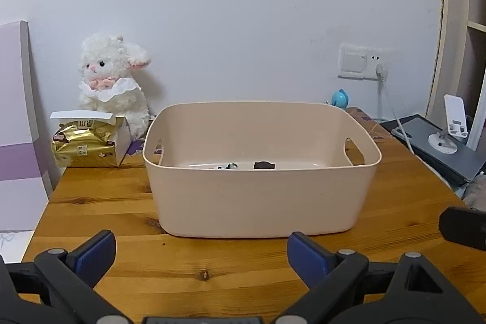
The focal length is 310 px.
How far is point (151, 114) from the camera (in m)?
0.774
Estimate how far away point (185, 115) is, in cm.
49.8
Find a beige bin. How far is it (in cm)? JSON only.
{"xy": [314, 191], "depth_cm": 32.3}
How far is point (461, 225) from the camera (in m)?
0.118
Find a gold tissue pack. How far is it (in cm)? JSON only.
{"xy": [89, 139], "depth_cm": 55.2}
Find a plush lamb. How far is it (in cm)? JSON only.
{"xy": [107, 86], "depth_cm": 60.3}
